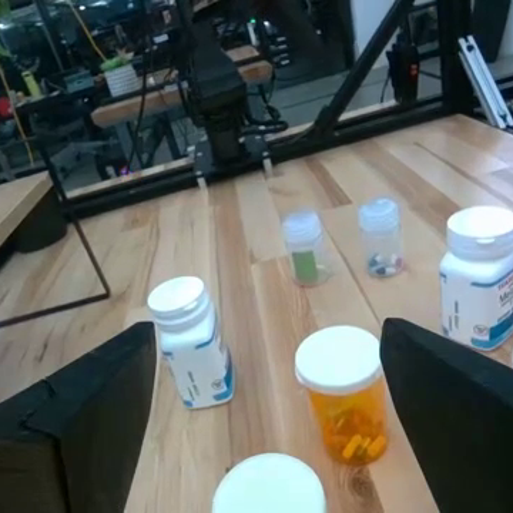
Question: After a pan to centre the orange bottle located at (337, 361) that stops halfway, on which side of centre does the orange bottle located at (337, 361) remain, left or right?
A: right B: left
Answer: A

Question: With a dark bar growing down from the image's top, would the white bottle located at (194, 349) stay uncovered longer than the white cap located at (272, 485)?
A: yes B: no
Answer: B

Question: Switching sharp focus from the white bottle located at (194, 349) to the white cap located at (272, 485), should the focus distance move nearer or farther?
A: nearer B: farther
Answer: A

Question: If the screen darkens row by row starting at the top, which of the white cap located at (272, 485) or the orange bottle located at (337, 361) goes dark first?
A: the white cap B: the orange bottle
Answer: B

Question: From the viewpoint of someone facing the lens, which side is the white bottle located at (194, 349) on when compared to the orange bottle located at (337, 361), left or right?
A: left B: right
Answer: B

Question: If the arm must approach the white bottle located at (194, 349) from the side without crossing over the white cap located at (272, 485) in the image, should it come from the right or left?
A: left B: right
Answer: A

